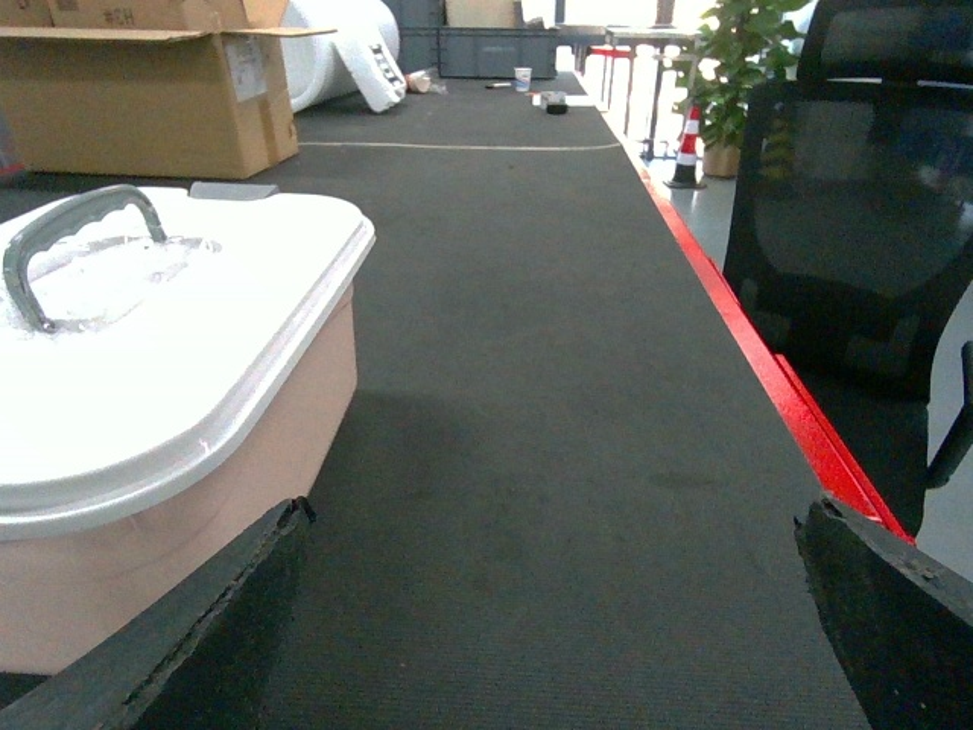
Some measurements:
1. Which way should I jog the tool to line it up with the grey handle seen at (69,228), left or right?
Pretty sure it's left.
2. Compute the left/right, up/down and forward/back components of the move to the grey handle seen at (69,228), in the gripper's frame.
Go 9.6 inches to the left, 0.9 inches down and 9.5 inches forward.
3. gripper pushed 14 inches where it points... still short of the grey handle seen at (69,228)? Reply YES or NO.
NO
